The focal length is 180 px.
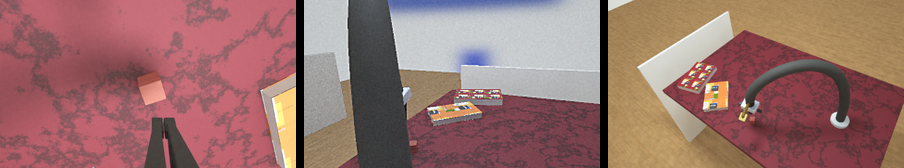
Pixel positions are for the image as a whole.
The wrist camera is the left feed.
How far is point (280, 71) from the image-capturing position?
25.4cm

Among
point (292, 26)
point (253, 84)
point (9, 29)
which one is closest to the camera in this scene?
point (9, 29)

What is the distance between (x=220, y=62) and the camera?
23.4 centimetres

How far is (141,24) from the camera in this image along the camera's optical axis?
0.653 ft

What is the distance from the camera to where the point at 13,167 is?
27.3 cm

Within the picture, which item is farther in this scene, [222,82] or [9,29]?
[222,82]

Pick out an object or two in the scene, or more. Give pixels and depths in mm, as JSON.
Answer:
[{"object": "block", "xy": [151, 88], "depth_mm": 207}]

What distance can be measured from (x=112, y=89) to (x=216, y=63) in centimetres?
14.3

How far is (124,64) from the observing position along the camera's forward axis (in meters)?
0.218

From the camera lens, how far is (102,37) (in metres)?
0.200

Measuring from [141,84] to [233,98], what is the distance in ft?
0.490

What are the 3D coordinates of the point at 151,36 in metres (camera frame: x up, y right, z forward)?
(0.055, 0.004, 0.207)

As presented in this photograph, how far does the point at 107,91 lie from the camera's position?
0.232 metres

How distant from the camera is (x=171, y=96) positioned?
0.249m

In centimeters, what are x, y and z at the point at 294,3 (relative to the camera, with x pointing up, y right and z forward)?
(9.6, 17.5, 21.0)

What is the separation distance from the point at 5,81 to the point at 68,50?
0.086 m

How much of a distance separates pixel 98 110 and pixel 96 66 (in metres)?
0.065
